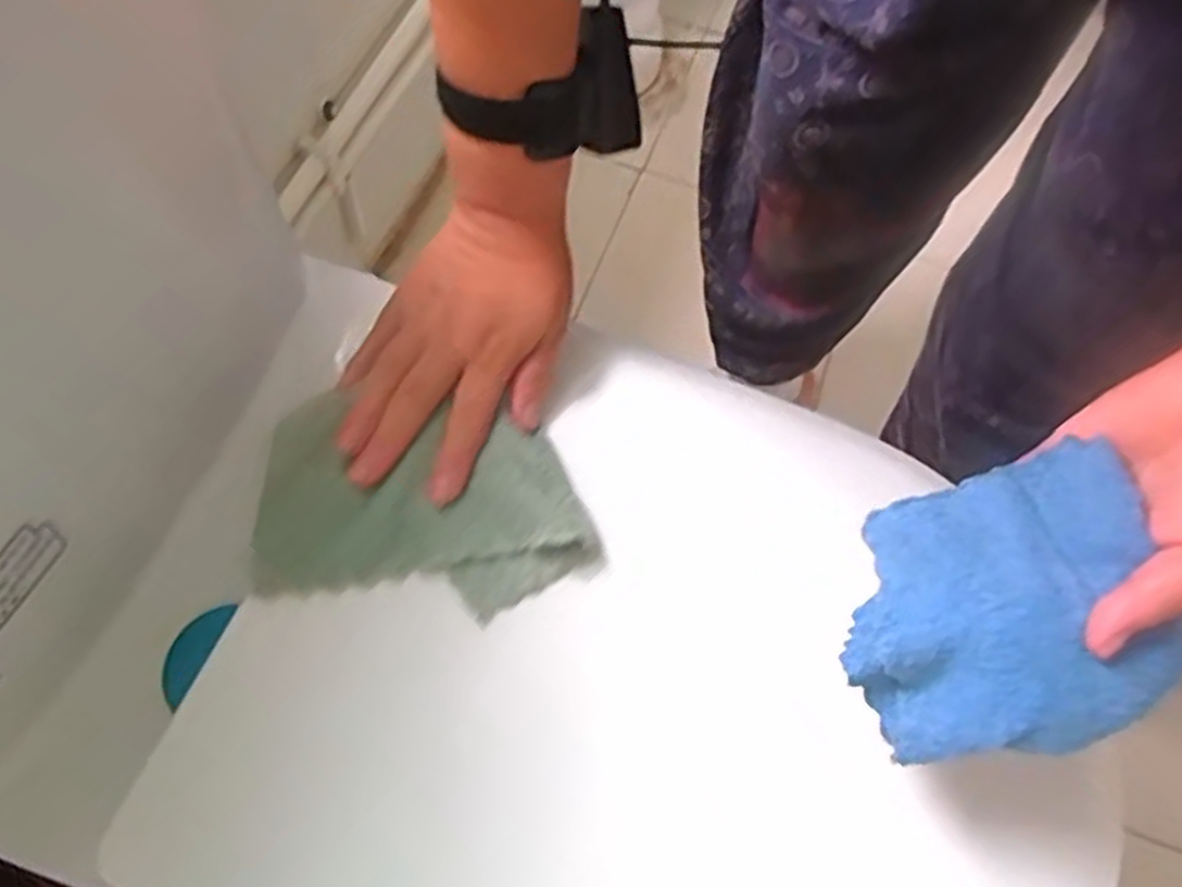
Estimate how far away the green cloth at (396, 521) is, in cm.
42.7
